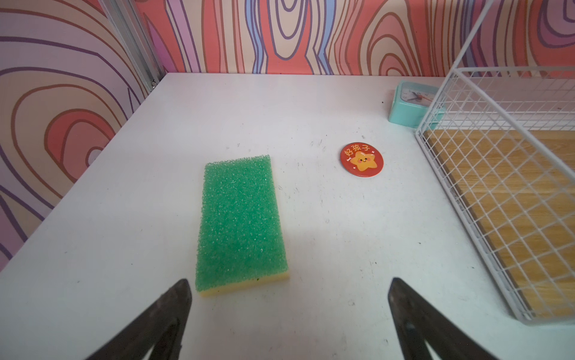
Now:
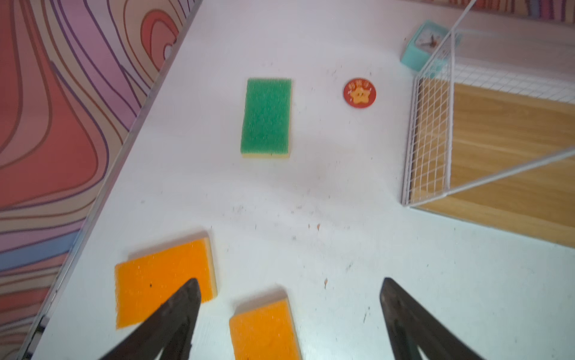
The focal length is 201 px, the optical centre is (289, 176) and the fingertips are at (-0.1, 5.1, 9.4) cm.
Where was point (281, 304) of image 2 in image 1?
out of view
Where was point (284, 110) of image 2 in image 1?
[267, 198]
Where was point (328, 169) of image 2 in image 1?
[362, 278]
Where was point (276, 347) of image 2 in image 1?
out of view
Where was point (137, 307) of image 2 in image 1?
out of view
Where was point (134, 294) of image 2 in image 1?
out of view
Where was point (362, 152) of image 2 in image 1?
[402, 235]
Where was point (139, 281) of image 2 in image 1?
out of view
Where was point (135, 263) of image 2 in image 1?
out of view
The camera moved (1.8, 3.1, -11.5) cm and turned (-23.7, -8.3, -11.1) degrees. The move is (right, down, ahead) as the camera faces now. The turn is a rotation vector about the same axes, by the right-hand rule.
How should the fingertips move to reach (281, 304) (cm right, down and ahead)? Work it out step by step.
Same point in image 1: out of view, so can't triangulate
Depth ~ 23.0 cm
Right of the camera ~ -0.8 cm
Down from the camera ~ 13.6 cm
Offset = (right, down, depth) - fingertips = (-0.8, 13.6, 23.0) - (-0.1, 5.1, 9.4) = (-0.7, 8.5, 13.6) cm
Is that point where the fingertips would close? no
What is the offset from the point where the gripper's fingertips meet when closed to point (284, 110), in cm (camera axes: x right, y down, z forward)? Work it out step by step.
Same point in image 1: (267, 198)
Lens distortion: small
Corrected for the turn = (267, 198) rotated by (23.7, 8.3, 11.1) degrees = (301, 111)
Parallax in x = 301 - 284 = 17 px
Pixels from centre = 301 - 289 = 12 px
Depth = (focal length * move right - pixels from centre * move ahead) / parallax = (201 * 1.8 - 12 * (-11.5)) / 17 = (361.8 - (-138)) / 17 = 499.8 / 17 = 29.4 cm
Right of the camera ~ -0.8 cm
Down from the camera ~ -9.0 cm
Offset = (right, down, depth) - fingertips = (-0.8, -9.0, 29.4) - (-0.1, 5.1, 9.4) = (-0.7, -14.1, 20.0) cm
Is that point where the fingertips would close? no
